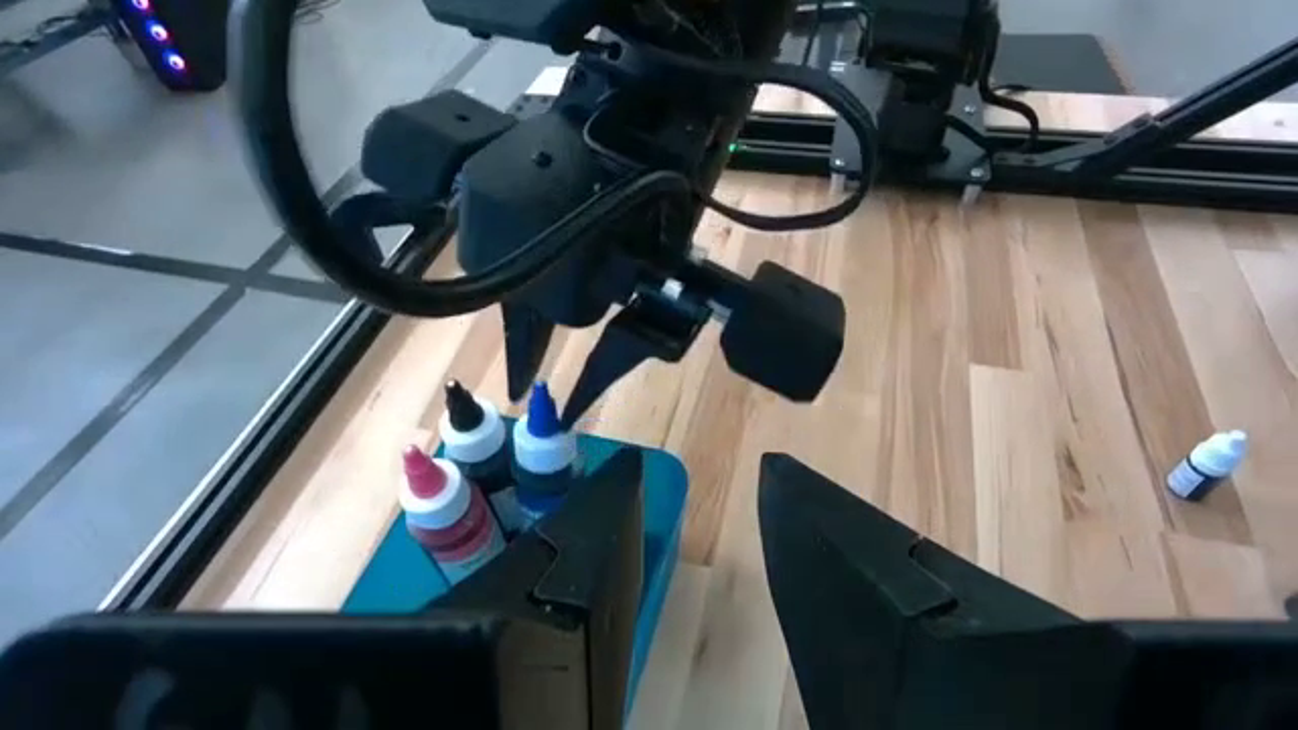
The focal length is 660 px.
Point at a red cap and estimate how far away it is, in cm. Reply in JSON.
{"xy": [426, 477], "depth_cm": 26.4}
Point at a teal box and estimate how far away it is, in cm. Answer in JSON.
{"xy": [402, 580], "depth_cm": 34.0}
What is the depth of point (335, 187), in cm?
229.9
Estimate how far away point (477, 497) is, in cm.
28.9
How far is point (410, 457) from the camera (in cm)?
26.0
